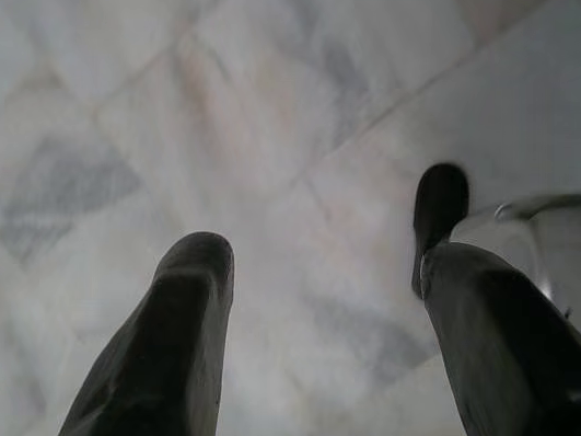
> how far away is pixel (395,282) from the camera in this shot
Roughly is fine.
63 centimetres.
> How far does the camera sit from pixel (78,56)? Roughly is fine.
66 centimetres.
> Roughly how far is pixel (94,160) from pixel (292,270) in the actual scene? Roughly is fine.
34 centimetres.
> depth of pixel (292,270)
Roughly is fine.
65 centimetres.
> Find the real distance, not the image one, between pixel (78,56) and pixel (314,151). Roughly is fine.
39 centimetres.
> From this vantage point, how far off is pixel (93,95)? Roughly is fine.
66 centimetres.
> What's the distance from my viewpoint to pixel (314,151)? Roughly is fine.
63 centimetres.
